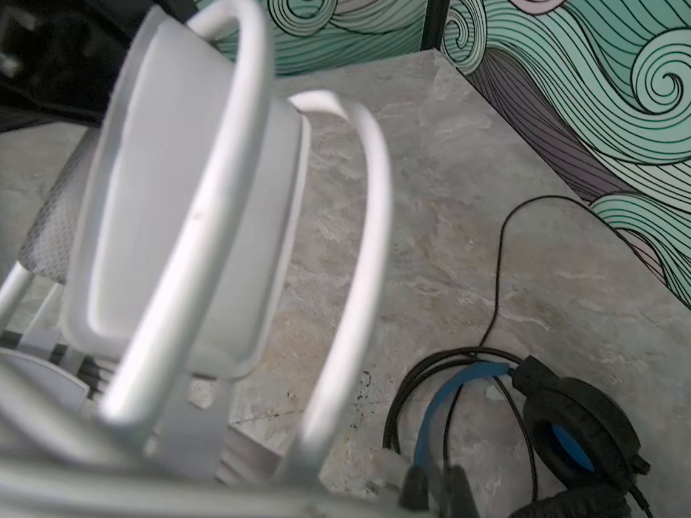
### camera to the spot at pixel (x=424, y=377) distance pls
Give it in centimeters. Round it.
The depth is 42 centimeters.

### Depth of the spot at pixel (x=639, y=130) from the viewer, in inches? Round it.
The spot at pixel (x=639, y=130) sits about 19 inches away.

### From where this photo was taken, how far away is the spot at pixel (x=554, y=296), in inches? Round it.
Approximately 19 inches.

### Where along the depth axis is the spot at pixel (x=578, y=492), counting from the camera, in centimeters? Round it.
Somewhere near 28 centimeters.

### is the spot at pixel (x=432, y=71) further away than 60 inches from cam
no

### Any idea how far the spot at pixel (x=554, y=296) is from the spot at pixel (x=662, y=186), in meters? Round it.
I get 0.21 meters.

